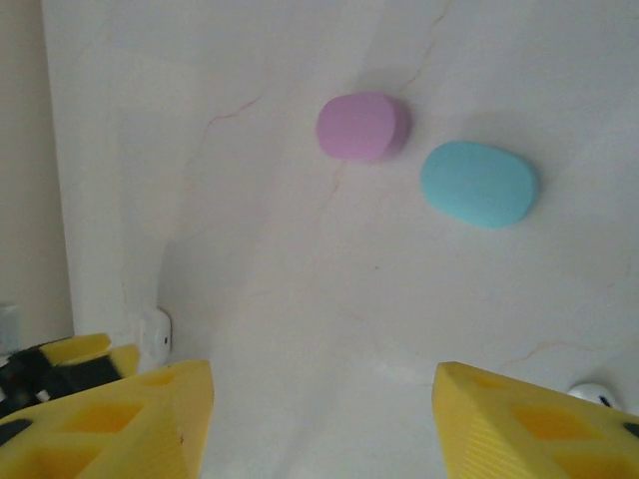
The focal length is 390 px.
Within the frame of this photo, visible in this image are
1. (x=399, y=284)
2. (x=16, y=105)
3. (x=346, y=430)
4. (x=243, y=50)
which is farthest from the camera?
(x=16, y=105)

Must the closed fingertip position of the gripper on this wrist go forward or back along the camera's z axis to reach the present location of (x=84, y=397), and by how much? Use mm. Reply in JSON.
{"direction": "back", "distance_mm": 23}

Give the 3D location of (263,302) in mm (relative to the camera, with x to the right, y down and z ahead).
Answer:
(-48, 58, 350)

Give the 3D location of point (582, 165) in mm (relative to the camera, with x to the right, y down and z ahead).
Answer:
(131, -36, 191)

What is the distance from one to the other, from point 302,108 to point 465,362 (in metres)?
0.212

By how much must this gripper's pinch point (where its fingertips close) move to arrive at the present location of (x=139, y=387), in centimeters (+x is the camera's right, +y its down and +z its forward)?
(-3.6, -0.5, -1.9)

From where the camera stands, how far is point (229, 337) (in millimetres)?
389

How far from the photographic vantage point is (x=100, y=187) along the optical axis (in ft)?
1.750

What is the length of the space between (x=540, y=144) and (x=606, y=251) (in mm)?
62

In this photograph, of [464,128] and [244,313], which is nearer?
[464,128]

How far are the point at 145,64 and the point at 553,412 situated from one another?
48.2 cm

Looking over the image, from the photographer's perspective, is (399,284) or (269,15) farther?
(269,15)

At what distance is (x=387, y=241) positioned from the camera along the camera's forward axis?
0.265m

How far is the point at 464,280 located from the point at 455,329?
32mm

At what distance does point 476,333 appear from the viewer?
9.21 inches

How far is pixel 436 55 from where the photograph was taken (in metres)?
0.230

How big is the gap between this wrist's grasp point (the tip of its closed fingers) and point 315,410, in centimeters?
25.7

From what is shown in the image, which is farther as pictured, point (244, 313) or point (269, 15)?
point (244, 313)

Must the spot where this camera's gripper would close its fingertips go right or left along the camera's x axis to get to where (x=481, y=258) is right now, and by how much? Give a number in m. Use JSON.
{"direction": "right", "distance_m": 0.095}

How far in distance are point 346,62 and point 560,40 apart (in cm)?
12.8

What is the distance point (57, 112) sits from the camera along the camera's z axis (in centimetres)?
59.7

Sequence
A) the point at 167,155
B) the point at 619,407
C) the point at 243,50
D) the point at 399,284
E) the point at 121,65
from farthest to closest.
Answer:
the point at 121,65 > the point at 167,155 > the point at 243,50 > the point at 399,284 > the point at 619,407

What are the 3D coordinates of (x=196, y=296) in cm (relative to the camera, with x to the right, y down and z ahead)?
(-12.8, 6.3, 41.6)

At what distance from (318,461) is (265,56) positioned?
341mm

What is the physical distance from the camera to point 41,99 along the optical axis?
2.109 feet

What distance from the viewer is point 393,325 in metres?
0.269

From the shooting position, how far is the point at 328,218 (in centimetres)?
29.4
